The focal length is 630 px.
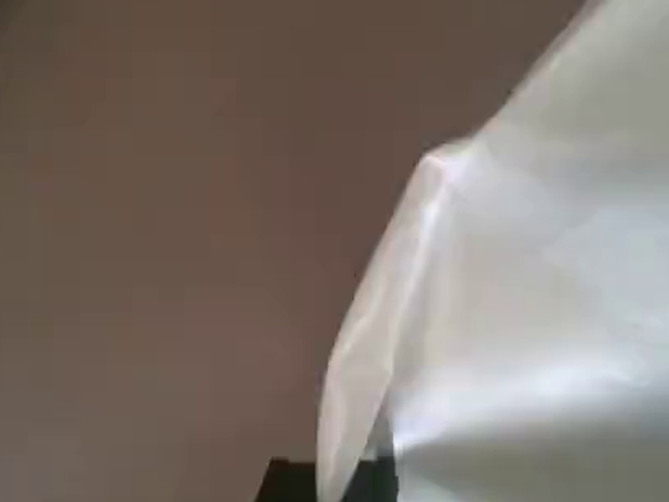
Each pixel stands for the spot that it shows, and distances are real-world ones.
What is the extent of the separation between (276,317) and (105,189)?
0.10 metres

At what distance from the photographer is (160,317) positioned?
259 millimetres

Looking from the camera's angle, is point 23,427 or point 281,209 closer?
point 281,209

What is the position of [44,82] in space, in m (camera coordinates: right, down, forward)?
(-0.123, -0.072, 0.281)

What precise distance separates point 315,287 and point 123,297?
10.2 centimetres

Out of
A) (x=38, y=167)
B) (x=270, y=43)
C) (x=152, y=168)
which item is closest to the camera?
(x=270, y=43)

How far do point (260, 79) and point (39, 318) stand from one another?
0.584 ft

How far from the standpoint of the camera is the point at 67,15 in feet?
0.87

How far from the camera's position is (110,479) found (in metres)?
0.30

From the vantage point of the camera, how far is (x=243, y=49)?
0.21 meters

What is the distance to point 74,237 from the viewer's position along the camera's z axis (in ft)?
0.94

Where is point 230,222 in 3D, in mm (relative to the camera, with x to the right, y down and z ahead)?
(-37, -10, 231)

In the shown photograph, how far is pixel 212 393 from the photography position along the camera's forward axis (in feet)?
0.82

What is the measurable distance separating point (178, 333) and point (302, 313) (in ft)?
0.21

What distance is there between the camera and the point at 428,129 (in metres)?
0.18

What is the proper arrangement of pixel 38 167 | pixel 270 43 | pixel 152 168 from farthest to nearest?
pixel 38 167 > pixel 152 168 > pixel 270 43

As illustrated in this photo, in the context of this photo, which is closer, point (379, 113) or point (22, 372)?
point (379, 113)

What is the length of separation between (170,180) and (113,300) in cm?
6.6

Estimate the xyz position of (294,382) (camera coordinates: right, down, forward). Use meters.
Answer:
(-0.014, 0.047, 0.224)

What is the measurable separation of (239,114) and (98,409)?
16.0cm

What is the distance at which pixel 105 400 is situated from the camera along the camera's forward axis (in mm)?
290

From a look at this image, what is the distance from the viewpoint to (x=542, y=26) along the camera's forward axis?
16.0cm
